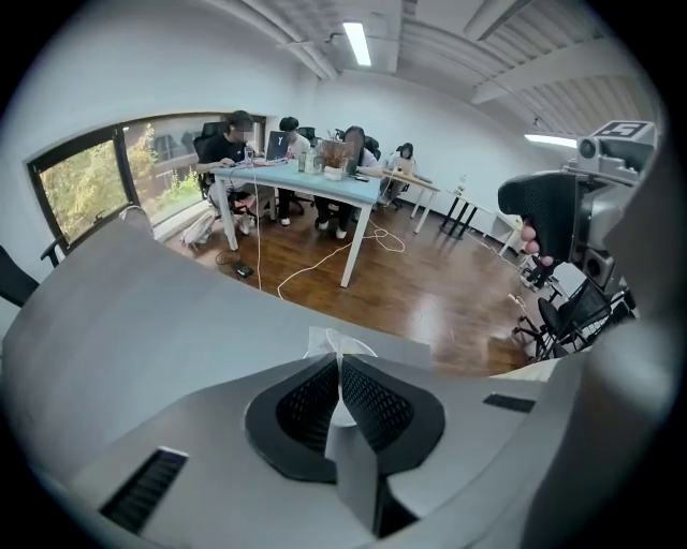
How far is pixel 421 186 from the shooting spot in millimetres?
2045

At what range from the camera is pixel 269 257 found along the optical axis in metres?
1.43

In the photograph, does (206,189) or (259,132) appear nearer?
(206,189)

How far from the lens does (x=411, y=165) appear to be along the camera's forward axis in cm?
230.6

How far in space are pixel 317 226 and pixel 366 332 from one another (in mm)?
1902

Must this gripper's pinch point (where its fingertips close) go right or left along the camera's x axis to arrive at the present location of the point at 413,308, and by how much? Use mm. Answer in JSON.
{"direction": "right", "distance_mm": 627}

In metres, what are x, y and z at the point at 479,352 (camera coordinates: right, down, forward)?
(1.231, 0.713, 1.105)

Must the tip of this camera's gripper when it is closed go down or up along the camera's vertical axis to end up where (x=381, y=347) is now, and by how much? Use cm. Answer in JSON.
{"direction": "down", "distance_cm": 6.5}

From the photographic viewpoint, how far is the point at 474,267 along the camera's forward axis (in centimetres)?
222.0

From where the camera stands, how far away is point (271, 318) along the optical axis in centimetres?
24.2

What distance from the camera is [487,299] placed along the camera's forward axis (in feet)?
5.51

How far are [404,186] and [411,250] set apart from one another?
1683 mm

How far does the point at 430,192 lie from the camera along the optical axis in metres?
3.45

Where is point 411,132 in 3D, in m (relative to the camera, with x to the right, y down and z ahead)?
(1.548, -3.135, 2.750)

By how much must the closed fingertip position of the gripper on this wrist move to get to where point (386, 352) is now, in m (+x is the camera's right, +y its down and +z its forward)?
(0.063, 0.071, 0.124)

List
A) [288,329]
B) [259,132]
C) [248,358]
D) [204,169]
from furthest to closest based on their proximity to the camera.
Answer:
[259,132]
[204,169]
[288,329]
[248,358]

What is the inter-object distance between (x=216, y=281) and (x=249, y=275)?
1104mm

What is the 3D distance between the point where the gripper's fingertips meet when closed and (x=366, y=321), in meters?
1.10

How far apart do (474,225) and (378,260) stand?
13.308 ft

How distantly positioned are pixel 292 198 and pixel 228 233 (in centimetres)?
114.7

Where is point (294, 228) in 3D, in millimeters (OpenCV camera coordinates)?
(-569, -532, 1867)

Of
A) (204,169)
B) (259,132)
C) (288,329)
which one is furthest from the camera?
(259,132)

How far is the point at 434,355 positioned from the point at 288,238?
1753 millimetres

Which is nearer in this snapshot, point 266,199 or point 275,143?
point 275,143

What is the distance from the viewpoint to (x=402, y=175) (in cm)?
210.0

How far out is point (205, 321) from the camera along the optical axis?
0.21 meters

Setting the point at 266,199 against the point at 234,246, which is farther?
the point at 266,199
